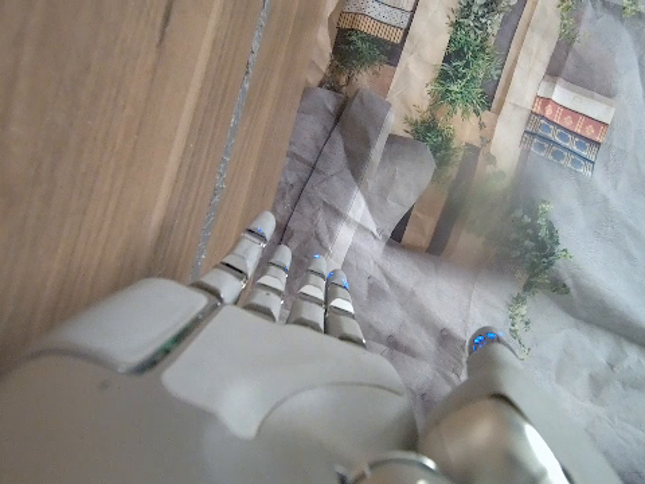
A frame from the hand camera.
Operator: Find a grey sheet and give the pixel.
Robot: column 622, row 269
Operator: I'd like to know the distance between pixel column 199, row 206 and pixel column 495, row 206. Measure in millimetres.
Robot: 478 millimetres
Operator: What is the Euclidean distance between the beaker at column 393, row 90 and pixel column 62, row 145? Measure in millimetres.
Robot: not in frame
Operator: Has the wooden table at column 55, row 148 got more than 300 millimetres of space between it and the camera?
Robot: no
